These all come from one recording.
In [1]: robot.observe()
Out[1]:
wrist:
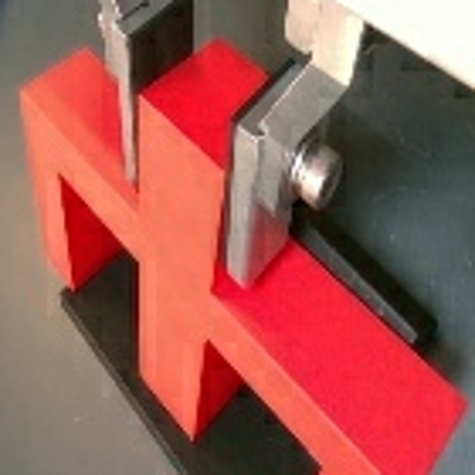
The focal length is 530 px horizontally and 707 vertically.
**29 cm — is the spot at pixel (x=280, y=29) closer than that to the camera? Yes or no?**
yes

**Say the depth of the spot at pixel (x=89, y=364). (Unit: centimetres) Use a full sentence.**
From the lens, the spot at pixel (x=89, y=364) is about 26.0 cm away.

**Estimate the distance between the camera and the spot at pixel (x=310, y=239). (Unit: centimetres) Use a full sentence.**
Along the camera's viewing axis, the spot at pixel (x=310, y=239) is 16.3 cm out.

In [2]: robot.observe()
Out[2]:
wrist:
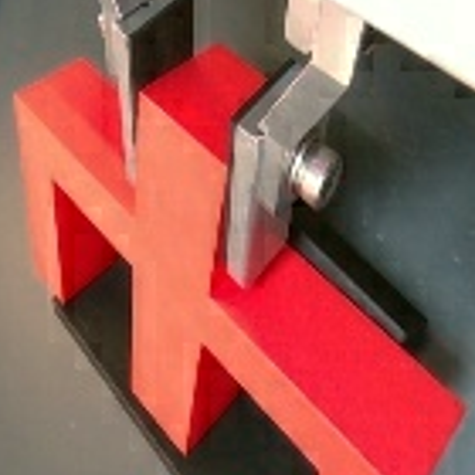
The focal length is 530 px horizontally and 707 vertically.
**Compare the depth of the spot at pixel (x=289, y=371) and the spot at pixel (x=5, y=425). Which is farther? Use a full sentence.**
In this photo, of the spot at pixel (x=289, y=371) and the spot at pixel (x=5, y=425), the more distant one is the spot at pixel (x=5, y=425).

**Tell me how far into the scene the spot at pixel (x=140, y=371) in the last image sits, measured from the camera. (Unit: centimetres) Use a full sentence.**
The spot at pixel (x=140, y=371) in the last image appears at a camera distance of 18.8 cm.

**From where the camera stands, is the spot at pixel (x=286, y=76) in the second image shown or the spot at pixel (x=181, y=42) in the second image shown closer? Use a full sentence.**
Between the spot at pixel (x=286, y=76) in the second image shown and the spot at pixel (x=181, y=42) in the second image shown, the one more in the foreground is the spot at pixel (x=286, y=76) in the second image shown.

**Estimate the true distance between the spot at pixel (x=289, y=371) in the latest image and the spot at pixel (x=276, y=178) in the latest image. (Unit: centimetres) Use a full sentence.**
A string stretched from the spot at pixel (x=289, y=371) in the latest image to the spot at pixel (x=276, y=178) in the latest image would measure 4.2 cm.

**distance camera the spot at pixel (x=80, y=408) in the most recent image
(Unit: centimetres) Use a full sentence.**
The depth of the spot at pixel (x=80, y=408) in the most recent image is 26.1 cm.

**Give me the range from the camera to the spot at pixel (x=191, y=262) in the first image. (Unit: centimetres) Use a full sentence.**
The spot at pixel (x=191, y=262) in the first image is at a depth of 14.9 cm.

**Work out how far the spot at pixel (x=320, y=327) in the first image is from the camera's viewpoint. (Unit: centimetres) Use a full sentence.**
The distance between the lens and the spot at pixel (x=320, y=327) in the first image is 14.6 cm.

